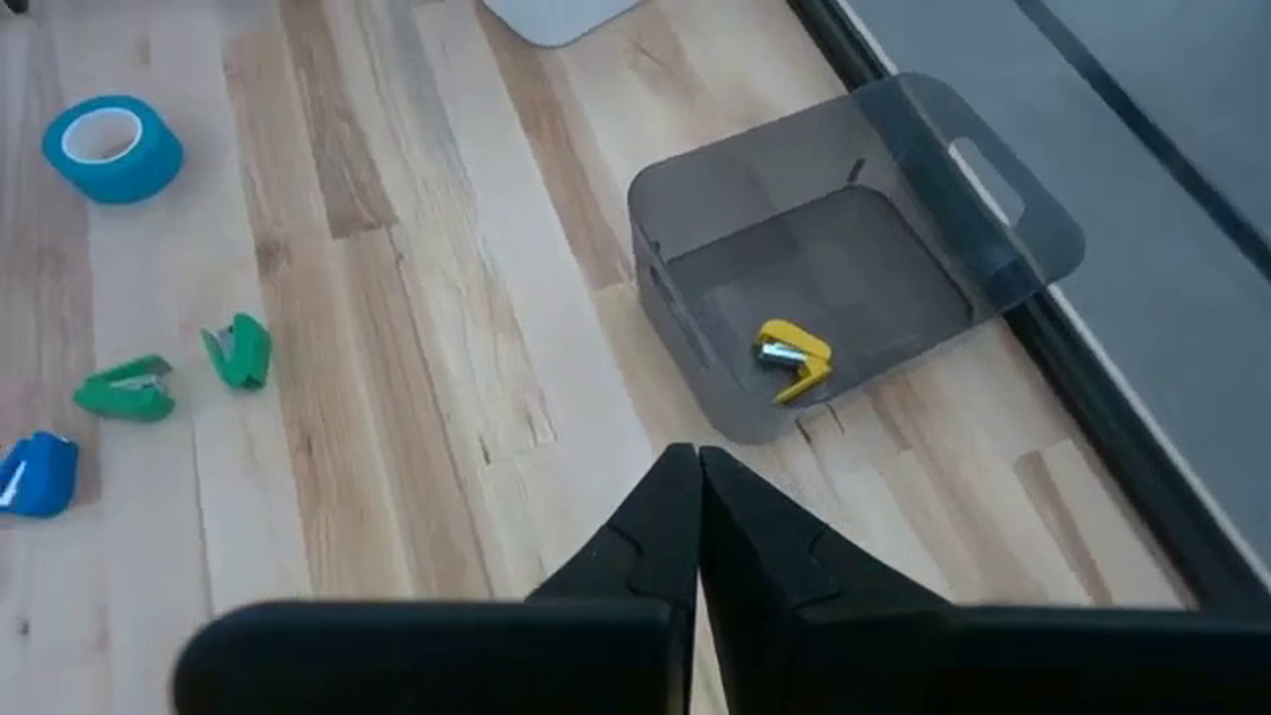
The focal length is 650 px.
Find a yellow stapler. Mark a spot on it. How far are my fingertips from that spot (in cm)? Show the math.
Where the fingertips would meet: at (700, 471), depth ≈ 10.9 cm
Yellow stapler: at (791, 348), depth ≈ 34.8 cm
Forward = object depth − fingertip depth = 34.8 − 10.9 = 23.9 cm
Right of the fingertips ≈ 7.2 cm
Down from the fingertips ≈ -2.5 cm
Straight-line distance = √(forward² + right² + down²) = √(23.9² + 7.2² + (-2.5)²) = 25.1 cm
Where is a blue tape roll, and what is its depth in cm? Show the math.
Location: (112, 147)
Edges: (77, 185), (153, 109)
Size in pixels = √((153 − 77)² + (185 − 109)²) = 107 px
True size ≈ 6.1 cm
Depth = focal length × true size ÷ size in pixels = 650 × 6.1 ÷ 107 = 37.1 cm
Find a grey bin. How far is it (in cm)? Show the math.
Location: (819, 225)
Edges: (779, 120), (910, 358)
Size in pixels = √((910 − 779)² + (358 − 120)²) = 272 px
True size ≈ 15.3 cm
Depth = focal length × true size ÷ size in pixels = 650 × 15.3 ÷ 272 = 36.6 cm
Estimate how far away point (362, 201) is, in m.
0.395
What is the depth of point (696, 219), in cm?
36.8
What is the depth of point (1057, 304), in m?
0.367
